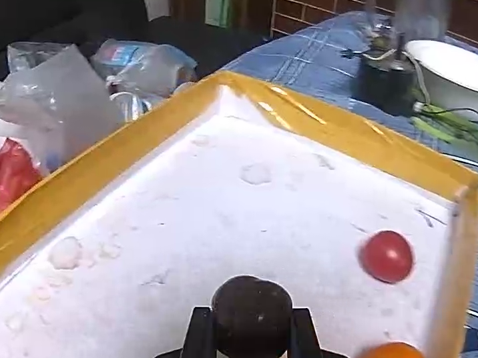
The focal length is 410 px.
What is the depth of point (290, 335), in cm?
11.1
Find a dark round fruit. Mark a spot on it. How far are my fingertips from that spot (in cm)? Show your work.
Where the fingertips would meet: pixel (249, 320), depth ≈ 13.1 cm
Dark round fruit: pixel (252, 320), depth ≈ 11.3 cm
Forward = object depth − fingertip depth = 11.3 − 13.1 = -1.8 cm
Right of the fingertips ≈ 0.1 cm
Down from the fingertips ≈ -0.5 cm
Straight-line distance = √(forward² + right² + down²) = √((-1.8)² + 0.1² + (-0.5)²) = 1.9 cm
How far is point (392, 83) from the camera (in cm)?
37.5
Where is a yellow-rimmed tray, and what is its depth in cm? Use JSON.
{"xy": [466, 270], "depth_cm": 21.6}
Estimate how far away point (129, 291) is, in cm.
21.9
